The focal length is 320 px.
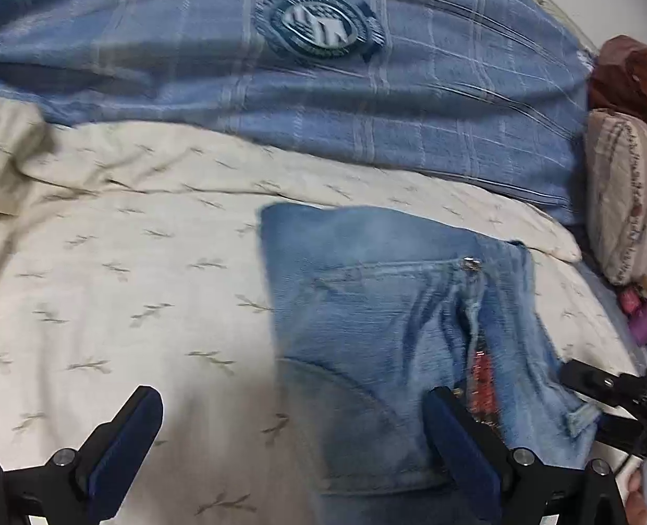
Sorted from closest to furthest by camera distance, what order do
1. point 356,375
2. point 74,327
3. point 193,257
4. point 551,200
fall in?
point 356,375, point 74,327, point 193,257, point 551,200

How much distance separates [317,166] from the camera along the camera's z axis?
13.36 inches

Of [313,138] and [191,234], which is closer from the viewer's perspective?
[191,234]

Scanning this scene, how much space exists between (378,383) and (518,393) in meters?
0.077

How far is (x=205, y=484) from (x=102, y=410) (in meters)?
0.066

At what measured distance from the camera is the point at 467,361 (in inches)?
4.82

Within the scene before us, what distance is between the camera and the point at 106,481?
0.053 m

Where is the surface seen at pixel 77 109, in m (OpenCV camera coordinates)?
(-0.275, -0.191, 0.260)

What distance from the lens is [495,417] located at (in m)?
0.109

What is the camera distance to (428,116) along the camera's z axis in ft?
1.250

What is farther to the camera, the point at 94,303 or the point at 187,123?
the point at 187,123

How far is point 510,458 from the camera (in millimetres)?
62

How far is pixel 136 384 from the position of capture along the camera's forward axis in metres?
0.138

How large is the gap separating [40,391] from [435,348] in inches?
7.91

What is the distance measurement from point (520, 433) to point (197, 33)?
414 mm

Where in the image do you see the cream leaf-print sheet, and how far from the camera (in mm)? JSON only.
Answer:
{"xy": [94, 305], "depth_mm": 164}

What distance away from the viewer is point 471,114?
1.280ft

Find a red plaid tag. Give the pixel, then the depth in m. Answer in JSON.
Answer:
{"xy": [479, 383], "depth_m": 0.116}

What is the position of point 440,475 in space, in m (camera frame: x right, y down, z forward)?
(0.044, 0.074, 0.091)
